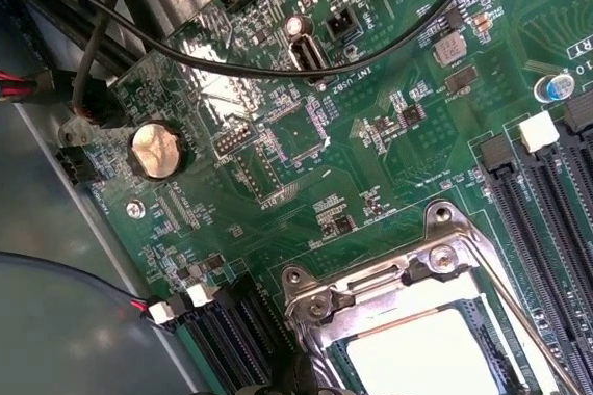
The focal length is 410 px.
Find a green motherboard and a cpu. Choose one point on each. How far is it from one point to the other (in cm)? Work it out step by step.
Green motherboard: pixel (271, 157), depth: about 14.4 cm
Cpu: pixel (426, 359), depth: about 14.2 cm
Gap across the image: about 8.9 cm
Depth gap = 14.4 - 14.2 = 0.2 cm
Total distance = sqrt(gap across the image^2 + depth gap^2) = sqrt(8.9^2 + 0.2^2) = 8.9 cm
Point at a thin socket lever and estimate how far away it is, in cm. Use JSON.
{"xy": [551, 365], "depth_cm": 13.5}
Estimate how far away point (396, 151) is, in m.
0.13
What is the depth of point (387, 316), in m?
0.14
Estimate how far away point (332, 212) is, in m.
0.14
